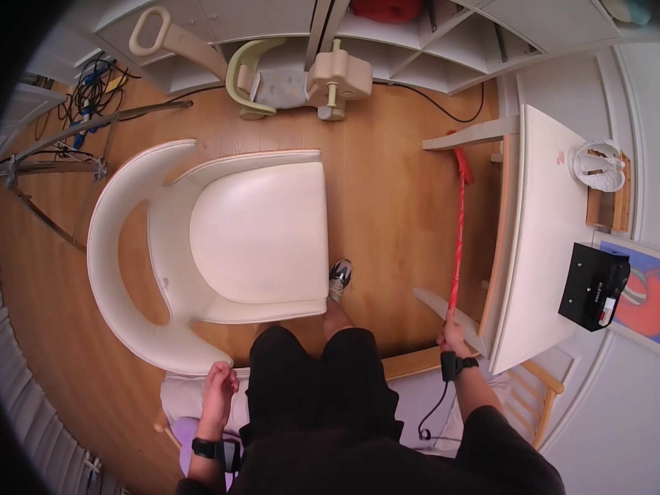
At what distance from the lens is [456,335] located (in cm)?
56.1

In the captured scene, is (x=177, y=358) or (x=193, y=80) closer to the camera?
(x=177, y=358)

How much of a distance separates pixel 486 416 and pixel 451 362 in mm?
186

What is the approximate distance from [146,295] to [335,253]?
1.050 meters

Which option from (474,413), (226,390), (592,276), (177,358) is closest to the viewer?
(474,413)

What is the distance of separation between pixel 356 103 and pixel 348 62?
445 mm

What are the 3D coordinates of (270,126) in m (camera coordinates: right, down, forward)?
(-0.296, -0.576, 1.096)

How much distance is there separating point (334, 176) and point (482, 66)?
2.989 ft

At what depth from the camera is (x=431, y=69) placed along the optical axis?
3.368 ft

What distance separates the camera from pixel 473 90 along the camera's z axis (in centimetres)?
115.1

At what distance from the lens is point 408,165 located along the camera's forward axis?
1.223 meters

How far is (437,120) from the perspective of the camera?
1.205 m

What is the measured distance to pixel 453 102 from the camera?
1.195m

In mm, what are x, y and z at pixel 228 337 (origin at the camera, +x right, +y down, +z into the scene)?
(-558, 468, 1229)

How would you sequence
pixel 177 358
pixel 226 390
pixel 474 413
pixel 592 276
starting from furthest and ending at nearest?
1. pixel 592 276
2. pixel 177 358
3. pixel 226 390
4. pixel 474 413

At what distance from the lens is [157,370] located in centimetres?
124.8

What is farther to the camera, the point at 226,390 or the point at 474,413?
the point at 226,390

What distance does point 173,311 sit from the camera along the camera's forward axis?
631 millimetres

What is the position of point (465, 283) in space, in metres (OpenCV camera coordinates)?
(0.856, 0.224, 1.446)

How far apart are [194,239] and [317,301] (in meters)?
0.455

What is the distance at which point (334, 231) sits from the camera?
1.267 meters

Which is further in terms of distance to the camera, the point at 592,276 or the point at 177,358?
the point at 592,276

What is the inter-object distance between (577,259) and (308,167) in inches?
42.39
